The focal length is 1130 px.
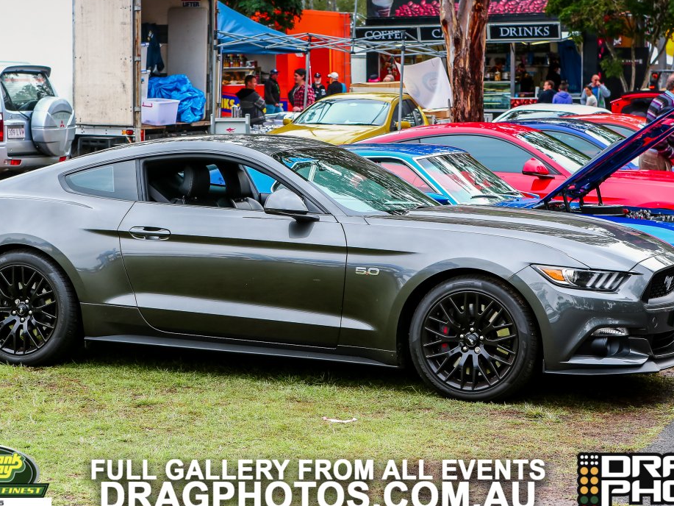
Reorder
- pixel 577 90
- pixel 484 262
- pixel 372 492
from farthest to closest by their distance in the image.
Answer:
pixel 577 90 → pixel 484 262 → pixel 372 492

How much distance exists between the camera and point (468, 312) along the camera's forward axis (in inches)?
246

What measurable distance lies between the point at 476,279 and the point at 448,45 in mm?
10455

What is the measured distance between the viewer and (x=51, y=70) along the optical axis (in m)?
17.4

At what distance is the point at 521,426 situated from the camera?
5945 millimetres

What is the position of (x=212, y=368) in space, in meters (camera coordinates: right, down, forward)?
(-0.80, 0.74, 7.22)

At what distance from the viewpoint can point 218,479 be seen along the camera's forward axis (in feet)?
16.4

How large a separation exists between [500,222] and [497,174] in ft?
15.5

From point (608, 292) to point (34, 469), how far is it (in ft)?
10.2

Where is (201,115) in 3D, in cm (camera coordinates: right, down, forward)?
(-230, -233, 1903)

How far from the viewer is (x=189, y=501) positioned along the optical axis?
187 inches

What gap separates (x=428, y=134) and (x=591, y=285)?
5.68 meters

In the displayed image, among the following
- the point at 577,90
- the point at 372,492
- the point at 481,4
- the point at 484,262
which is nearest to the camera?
the point at 372,492

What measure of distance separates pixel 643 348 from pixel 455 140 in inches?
218

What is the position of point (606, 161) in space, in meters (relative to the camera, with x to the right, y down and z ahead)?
(2.02, -0.69, 8.47)

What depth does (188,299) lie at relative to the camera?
6.74 metres

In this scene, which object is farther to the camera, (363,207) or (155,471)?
(363,207)

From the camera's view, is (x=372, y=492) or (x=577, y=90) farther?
(x=577, y=90)

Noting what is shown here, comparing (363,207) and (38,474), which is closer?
(38,474)

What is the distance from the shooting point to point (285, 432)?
5.72 metres

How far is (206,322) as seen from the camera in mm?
6706

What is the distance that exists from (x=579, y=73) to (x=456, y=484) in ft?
116

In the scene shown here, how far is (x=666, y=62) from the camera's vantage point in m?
55.3
